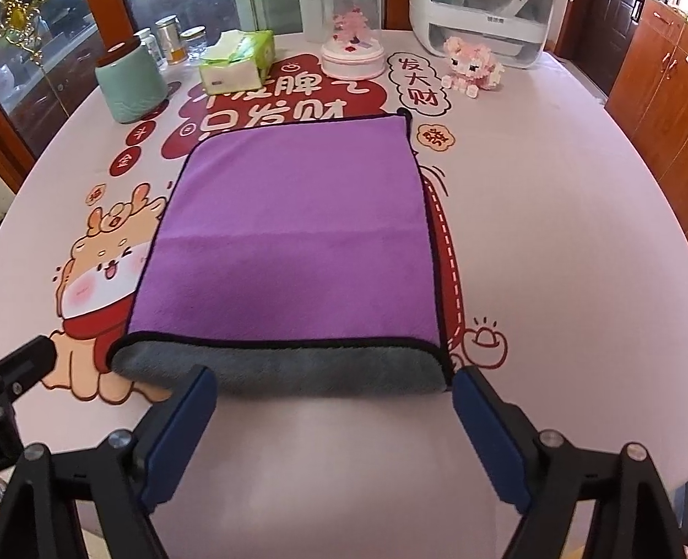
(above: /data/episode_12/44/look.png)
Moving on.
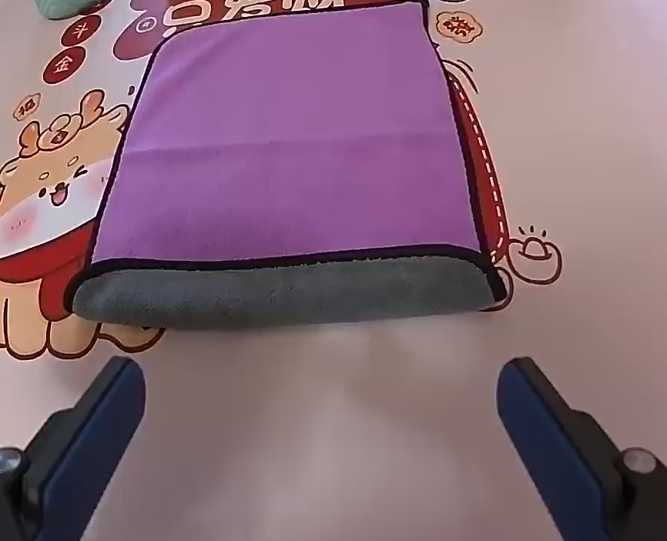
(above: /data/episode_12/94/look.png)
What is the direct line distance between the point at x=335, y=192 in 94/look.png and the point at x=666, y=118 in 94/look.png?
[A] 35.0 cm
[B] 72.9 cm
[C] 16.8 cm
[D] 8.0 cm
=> [A] 35.0 cm
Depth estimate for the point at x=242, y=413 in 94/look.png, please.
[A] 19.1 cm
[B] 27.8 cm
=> [B] 27.8 cm
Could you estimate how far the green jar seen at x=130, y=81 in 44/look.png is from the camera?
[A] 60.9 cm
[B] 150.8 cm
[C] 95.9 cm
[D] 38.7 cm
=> [D] 38.7 cm
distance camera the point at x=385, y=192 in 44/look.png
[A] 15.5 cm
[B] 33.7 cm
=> [B] 33.7 cm
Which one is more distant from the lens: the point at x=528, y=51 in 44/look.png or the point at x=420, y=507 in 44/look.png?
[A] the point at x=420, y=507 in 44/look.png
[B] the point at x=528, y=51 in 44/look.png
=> [B] the point at x=528, y=51 in 44/look.png
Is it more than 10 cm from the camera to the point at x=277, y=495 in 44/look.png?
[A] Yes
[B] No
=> [A] Yes
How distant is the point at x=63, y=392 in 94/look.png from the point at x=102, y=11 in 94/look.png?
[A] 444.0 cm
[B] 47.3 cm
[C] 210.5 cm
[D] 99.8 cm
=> [B] 47.3 cm
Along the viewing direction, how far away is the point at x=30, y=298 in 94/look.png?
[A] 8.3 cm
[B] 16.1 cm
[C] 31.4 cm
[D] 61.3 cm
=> [C] 31.4 cm
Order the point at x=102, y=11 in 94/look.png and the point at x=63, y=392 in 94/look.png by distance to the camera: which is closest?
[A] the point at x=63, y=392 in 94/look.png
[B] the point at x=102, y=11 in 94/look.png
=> [A] the point at x=63, y=392 in 94/look.png
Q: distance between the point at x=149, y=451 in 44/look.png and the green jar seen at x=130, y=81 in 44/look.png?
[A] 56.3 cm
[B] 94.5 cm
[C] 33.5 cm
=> [A] 56.3 cm
